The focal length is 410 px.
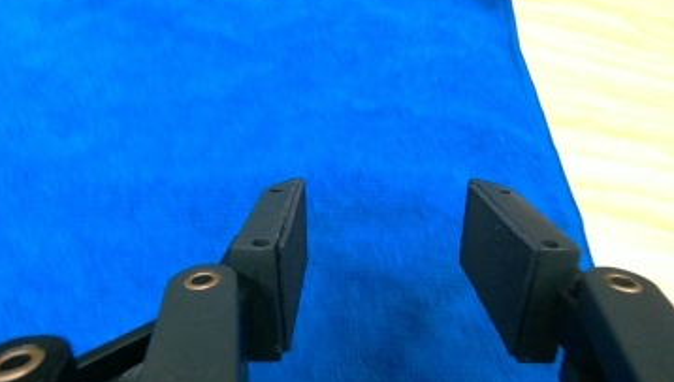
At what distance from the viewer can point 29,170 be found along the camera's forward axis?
0.532 ft

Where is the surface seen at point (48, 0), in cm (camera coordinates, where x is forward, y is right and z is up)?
(22.3, -15.3, 10.1)

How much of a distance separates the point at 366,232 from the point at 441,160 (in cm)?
4.7

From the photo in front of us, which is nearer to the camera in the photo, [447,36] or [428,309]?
[428,309]

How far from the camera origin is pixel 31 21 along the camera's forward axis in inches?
8.37

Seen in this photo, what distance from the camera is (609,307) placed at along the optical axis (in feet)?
0.200

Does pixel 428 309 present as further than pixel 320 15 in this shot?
No

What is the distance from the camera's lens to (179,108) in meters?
0.180

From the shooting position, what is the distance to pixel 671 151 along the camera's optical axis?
182 millimetres

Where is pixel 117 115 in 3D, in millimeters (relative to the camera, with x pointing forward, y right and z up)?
(177, -93, 32)

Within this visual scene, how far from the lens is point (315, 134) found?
17.8cm

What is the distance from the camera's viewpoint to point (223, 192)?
0.163m

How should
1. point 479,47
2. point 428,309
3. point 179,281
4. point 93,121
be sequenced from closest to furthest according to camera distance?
1. point 179,281
2. point 428,309
3. point 93,121
4. point 479,47

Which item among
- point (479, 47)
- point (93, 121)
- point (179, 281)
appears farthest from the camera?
point (479, 47)

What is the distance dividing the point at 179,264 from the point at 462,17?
188 millimetres

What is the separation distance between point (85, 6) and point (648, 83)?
0.298 m

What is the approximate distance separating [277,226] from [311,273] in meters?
0.067

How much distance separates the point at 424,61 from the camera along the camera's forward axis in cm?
20.2

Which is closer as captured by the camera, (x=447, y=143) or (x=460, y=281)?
(x=460, y=281)

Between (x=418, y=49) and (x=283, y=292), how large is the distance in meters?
0.164

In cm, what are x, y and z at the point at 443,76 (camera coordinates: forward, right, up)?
(19.8, 5.2, 5.6)

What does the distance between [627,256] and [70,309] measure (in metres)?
0.203

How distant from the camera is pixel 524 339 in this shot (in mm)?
79
